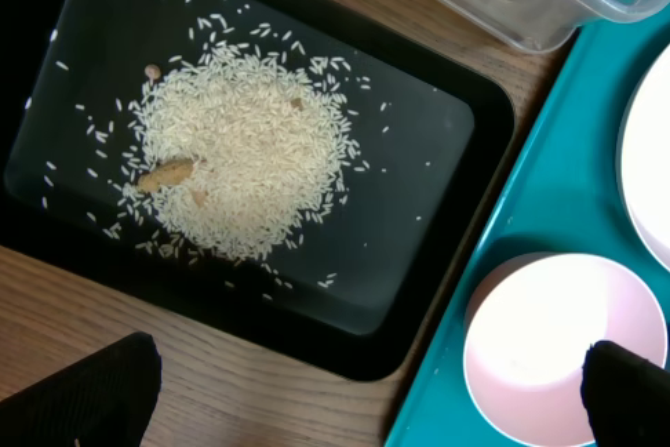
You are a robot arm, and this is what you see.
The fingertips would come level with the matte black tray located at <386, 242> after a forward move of 17.5 centimetres.
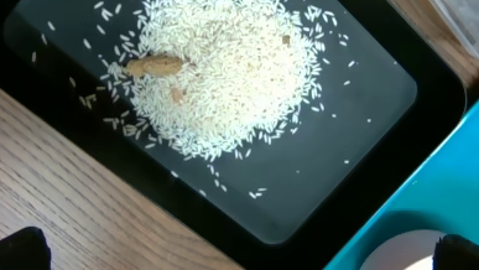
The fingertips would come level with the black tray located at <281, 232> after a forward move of 16.1 centimetres.
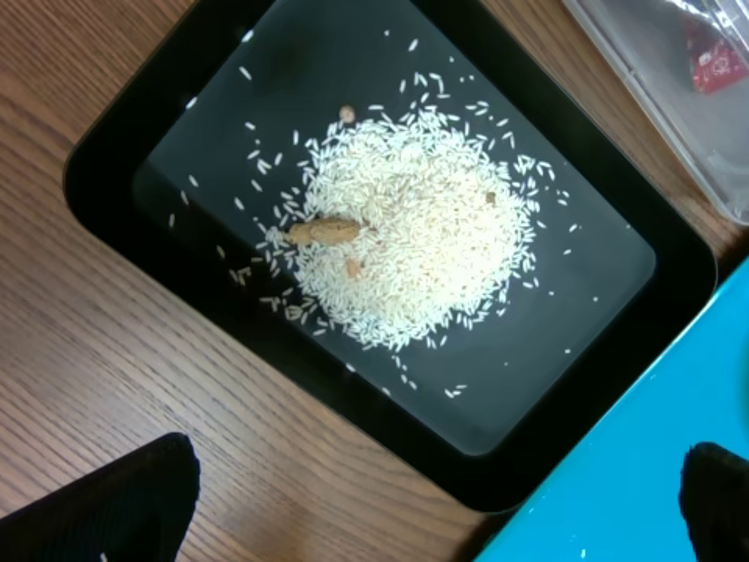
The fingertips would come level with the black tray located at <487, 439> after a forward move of 16.1 centimetres.
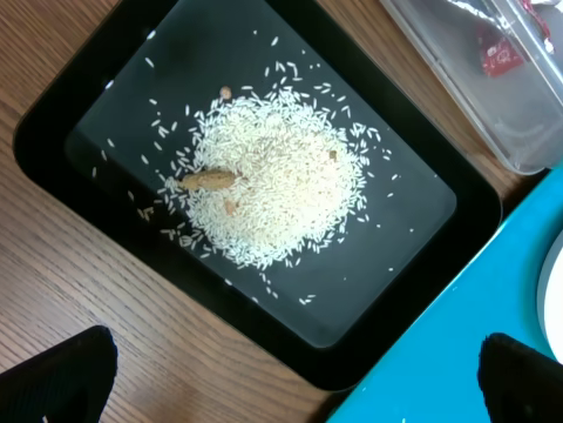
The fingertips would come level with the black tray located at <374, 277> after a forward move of 17.6 centimetres.
